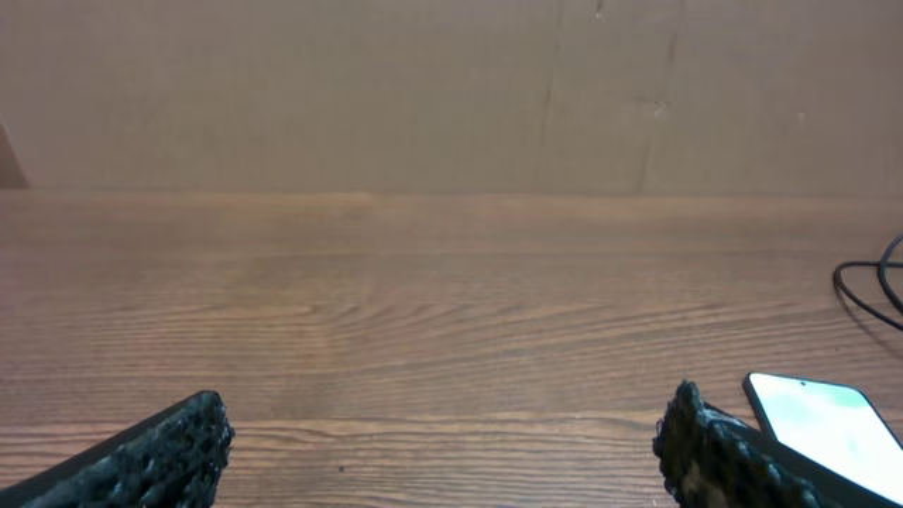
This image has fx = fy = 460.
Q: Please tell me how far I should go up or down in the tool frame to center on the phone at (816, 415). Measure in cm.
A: Go 15.7 cm down.
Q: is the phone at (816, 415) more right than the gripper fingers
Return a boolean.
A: true
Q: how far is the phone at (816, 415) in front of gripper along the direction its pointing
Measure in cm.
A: The phone at (816, 415): 15.4 cm.
